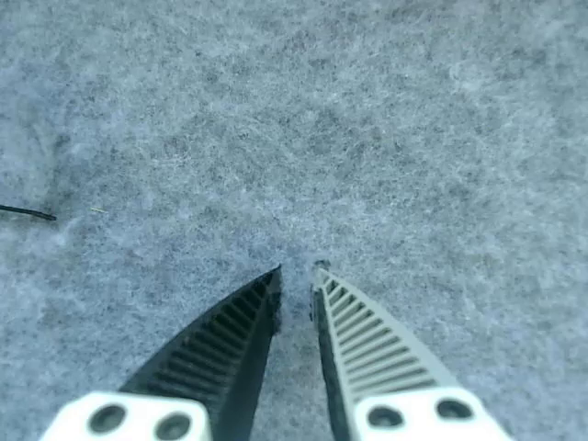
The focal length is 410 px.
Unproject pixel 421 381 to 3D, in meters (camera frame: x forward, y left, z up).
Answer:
(0.084, -0.026, -0.033)

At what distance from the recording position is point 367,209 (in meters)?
0.132

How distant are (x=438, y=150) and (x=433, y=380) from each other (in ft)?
0.243

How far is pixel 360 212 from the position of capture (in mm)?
132

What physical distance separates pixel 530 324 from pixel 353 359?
6.7 cm

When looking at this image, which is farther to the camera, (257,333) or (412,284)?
(412,284)

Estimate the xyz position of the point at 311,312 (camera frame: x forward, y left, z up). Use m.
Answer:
(0.132, -0.006, -0.030)

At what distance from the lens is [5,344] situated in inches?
5.69

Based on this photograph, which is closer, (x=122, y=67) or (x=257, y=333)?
(x=257, y=333)

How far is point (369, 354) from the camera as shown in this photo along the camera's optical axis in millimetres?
94

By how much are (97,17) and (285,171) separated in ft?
0.285

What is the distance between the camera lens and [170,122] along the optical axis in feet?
0.463

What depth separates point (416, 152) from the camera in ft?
0.432

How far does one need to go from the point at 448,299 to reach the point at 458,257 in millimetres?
13

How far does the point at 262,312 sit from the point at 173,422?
1.67 inches

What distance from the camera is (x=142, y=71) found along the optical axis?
0.470 ft

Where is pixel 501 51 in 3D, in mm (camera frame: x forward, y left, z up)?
(130, -65, 52)

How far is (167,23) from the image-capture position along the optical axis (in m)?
0.143

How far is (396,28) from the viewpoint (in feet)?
0.440

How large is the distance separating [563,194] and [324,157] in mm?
73

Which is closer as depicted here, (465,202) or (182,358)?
(182,358)
